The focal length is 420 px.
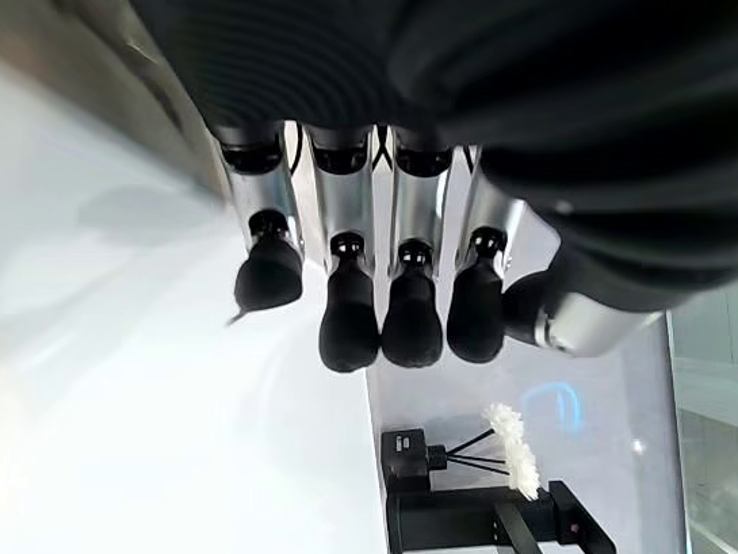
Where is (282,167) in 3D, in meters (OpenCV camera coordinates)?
(-0.023, -0.029, 0.117)

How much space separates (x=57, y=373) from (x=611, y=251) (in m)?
0.16

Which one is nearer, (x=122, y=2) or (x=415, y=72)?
(x=415, y=72)

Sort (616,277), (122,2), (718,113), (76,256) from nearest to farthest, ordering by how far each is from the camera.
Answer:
(718,113) → (616,277) → (122,2) → (76,256)

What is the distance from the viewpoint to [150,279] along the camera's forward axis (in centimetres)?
16.2

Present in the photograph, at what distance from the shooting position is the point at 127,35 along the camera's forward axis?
0.11 metres

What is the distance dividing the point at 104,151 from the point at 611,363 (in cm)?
48.1

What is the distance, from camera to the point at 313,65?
72 millimetres

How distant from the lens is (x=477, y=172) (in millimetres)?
113

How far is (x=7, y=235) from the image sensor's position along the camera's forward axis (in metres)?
0.12

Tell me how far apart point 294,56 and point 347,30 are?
1.0 cm

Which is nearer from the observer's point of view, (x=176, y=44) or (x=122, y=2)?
(x=176, y=44)

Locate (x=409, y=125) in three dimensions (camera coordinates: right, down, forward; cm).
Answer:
(0.7, -2.7, 7.8)

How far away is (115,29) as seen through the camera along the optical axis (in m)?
0.10

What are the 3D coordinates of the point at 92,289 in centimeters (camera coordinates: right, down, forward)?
(-9.2, 0.5, 14.8)

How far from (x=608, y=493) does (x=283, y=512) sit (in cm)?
34.8

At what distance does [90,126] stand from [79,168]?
0.02 metres

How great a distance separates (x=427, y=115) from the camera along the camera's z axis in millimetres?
75

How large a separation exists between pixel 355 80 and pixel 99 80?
6.1 cm

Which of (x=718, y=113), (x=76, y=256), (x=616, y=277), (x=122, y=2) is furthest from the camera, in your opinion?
(x=76, y=256)

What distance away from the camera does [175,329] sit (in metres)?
0.18

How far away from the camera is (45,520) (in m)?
0.14
